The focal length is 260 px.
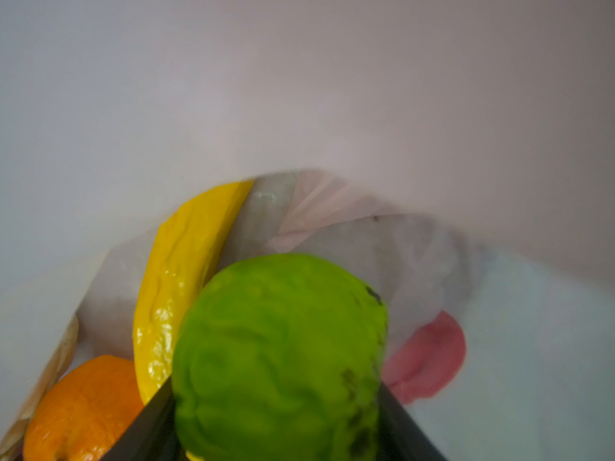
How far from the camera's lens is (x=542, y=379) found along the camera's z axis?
119mm

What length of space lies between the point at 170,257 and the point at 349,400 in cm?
7.2

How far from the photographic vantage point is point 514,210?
11.1cm

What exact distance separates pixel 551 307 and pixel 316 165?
106 millimetres

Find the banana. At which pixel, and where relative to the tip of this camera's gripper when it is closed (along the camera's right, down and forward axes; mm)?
(179,279), offset (-33, -34, -4)

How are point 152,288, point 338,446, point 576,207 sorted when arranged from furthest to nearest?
1. point 576,207
2. point 152,288
3. point 338,446

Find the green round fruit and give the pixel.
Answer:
(279, 350)

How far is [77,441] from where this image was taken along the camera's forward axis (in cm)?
8.9

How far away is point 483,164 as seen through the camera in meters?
0.11

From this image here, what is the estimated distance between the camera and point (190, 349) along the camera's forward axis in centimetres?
6.6

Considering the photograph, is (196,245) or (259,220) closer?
(196,245)

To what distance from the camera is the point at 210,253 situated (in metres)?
0.09

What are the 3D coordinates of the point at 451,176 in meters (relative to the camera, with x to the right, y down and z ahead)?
(0.055, -0.020, 0.110)

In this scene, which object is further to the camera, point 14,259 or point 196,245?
point 14,259

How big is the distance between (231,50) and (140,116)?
1.95 inches

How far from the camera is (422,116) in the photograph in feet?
0.35

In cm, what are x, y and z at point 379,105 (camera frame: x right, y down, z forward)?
(2.7, -4.6, 10.8)

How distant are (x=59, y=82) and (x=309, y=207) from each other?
0.13 m

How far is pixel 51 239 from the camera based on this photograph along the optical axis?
0.387 feet
